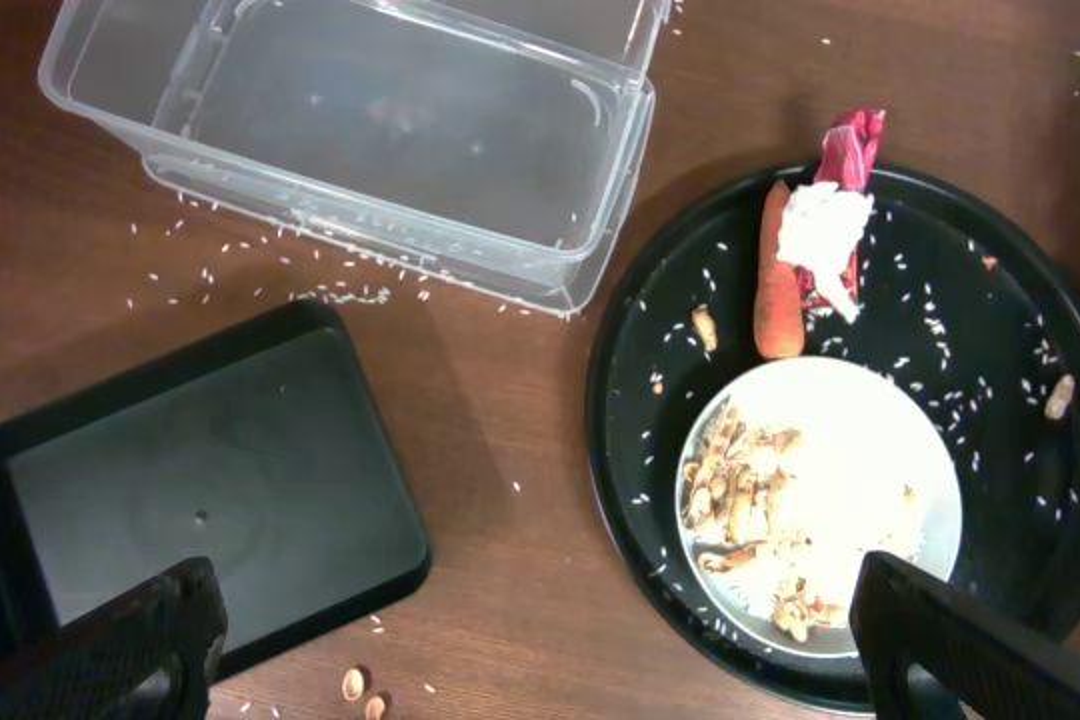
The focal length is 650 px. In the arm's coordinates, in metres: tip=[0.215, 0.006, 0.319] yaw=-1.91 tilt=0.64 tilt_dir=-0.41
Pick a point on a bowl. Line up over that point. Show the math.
Bowl: at (819, 397)
Where the gripper would land: (512, 507)
Gap right in the image: about 0.202 m
Gap up in the image: about 0.073 m
Image right, in the arm's axes = (cos(yaw), sin(yaw)) = (cos(-1.91), sin(-1.91)) = (-0.333, -0.943)
Image up, in the arm's axes = (-sin(yaw), cos(yaw)) = (0.943, -0.333)
Move = gap right * image right + gap up * image up = 0.202 * (-0.333, -0.943) + 0.073 * (0.943, -0.333) = (0.002, -0.215) m
New position = tip + move = (0.215, 0.006) + (0.002, -0.215) = (0.217, -0.209) m
Distance to move = sqrt(0.002^2 + (-0.215)^2) = 0.215 m
Lined up before moving (within 0.02 m)? 0.215 >= 0.02, so no
